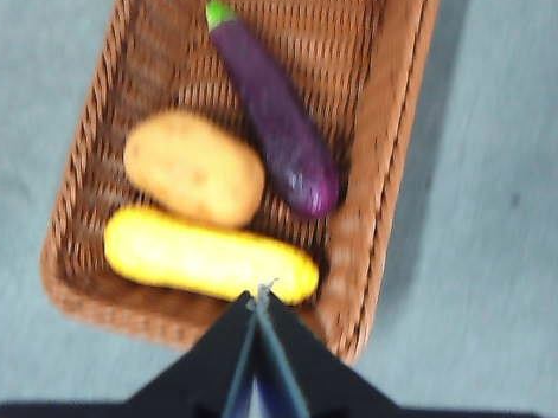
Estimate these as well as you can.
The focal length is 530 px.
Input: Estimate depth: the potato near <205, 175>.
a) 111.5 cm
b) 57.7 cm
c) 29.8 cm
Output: c)
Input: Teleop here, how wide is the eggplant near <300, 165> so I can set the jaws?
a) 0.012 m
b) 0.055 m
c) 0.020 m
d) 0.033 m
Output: d)
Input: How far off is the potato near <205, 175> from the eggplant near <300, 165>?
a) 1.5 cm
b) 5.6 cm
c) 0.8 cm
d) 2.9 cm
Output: b)
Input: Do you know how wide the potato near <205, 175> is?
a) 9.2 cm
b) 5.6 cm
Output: b)
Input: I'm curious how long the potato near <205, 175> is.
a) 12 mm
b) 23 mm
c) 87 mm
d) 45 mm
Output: c)
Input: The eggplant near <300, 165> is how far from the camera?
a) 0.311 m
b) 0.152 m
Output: a)
